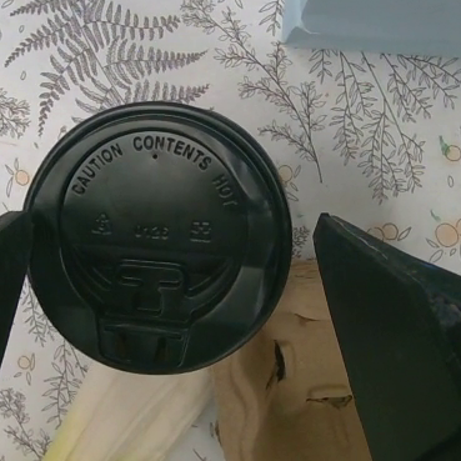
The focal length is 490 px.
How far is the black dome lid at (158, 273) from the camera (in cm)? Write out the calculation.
Physical size ~ 8.2 cm
Edge pixels: (158, 104), (158, 372)
Size in pixels = 372 - 104 = 268 px
Distance from the camera = focal length * physical size / size in pixels = 490 * 8.2 / 268 = 15.0 cm
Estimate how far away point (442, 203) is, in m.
0.255
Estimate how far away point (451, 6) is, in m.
0.178
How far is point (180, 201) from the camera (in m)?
0.145
